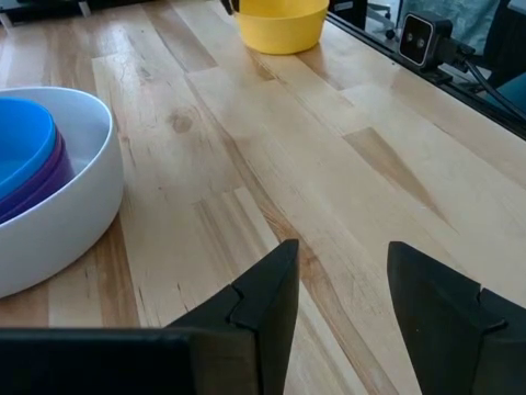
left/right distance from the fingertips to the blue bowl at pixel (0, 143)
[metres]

left 0.234 m

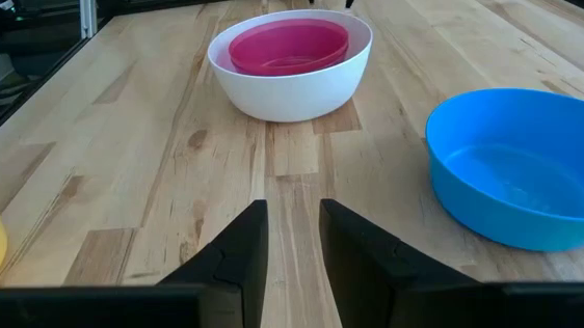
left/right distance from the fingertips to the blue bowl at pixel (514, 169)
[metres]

right 0.176 m

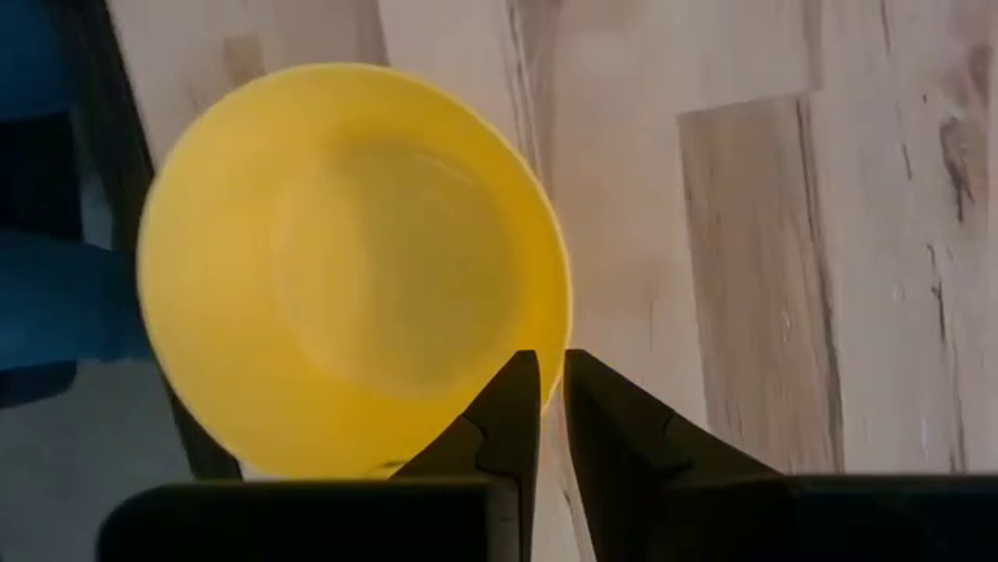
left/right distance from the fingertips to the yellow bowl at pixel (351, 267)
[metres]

left 0.065 m

